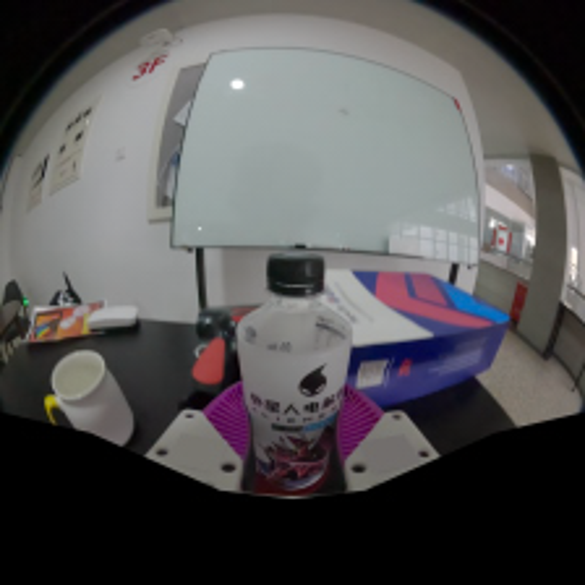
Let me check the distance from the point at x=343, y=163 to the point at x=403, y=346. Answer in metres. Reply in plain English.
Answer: I get 0.624 metres.
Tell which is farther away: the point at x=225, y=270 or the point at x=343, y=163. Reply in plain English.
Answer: The more distant is the point at x=225, y=270.
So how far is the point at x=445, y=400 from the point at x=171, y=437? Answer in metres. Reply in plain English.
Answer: Just about 0.340 metres.
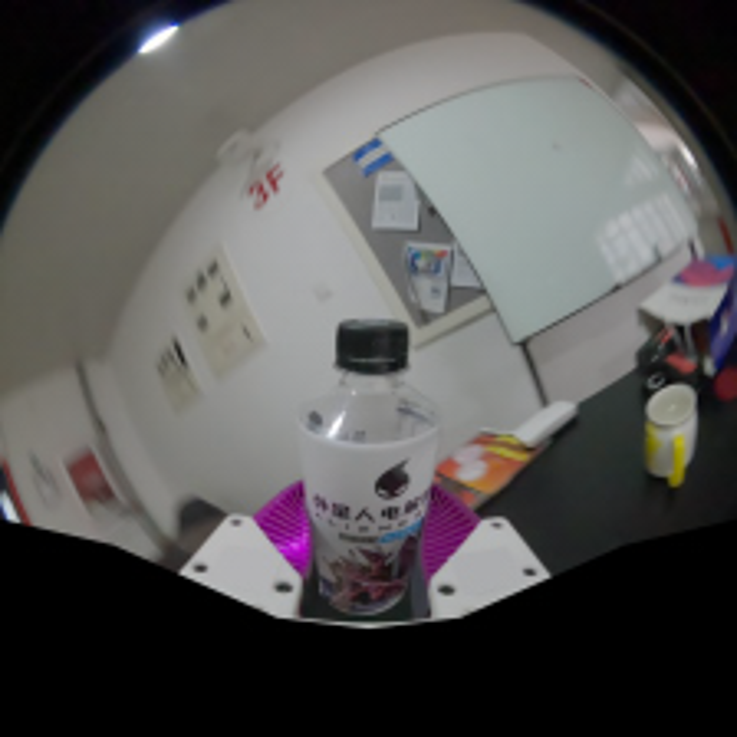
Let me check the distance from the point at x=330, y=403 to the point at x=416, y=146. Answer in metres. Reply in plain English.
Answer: I get 1.024 metres.
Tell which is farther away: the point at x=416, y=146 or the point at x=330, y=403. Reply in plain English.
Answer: The more distant is the point at x=416, y=146.
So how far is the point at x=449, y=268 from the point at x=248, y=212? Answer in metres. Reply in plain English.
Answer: Just about 1.187 metres.
